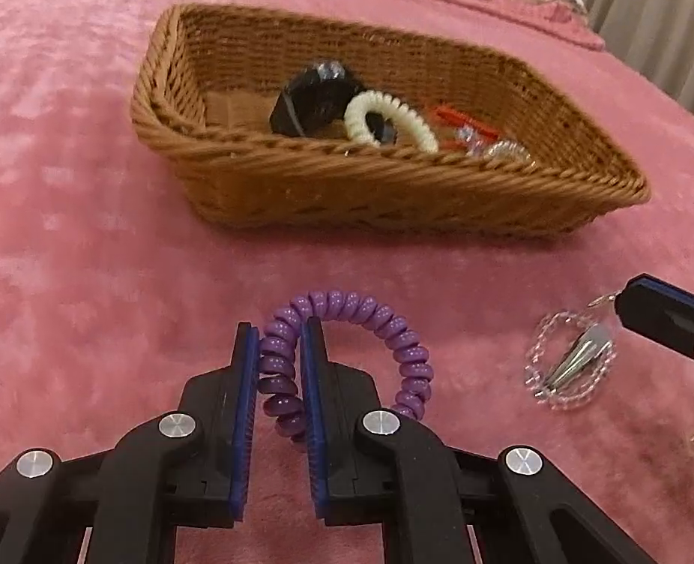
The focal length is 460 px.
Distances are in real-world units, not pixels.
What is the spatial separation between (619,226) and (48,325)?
36.8 centimetres

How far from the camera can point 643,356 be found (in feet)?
0.717

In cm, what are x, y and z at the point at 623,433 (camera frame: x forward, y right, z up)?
(18.0, 13.0, -7.4)

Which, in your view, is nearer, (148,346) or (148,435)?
(148,435)

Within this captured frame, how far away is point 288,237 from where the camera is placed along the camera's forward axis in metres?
0.210

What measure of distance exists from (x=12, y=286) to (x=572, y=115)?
1.152ft

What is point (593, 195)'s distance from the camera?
20.6 centimetres

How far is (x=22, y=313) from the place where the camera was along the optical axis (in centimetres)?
14.1

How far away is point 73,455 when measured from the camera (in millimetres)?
116

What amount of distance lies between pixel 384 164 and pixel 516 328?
0.104 meters

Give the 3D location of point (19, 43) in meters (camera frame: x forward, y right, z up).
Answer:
(0.294, -0.291, 0.209)

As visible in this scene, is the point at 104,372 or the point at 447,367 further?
the point at 447,367

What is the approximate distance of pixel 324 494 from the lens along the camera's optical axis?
0.233ft

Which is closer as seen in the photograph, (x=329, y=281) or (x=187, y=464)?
(x=187, y=464)

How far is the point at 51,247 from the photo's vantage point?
0.545ft

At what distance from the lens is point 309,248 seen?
20.9cm

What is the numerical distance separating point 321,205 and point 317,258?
2.4 cm
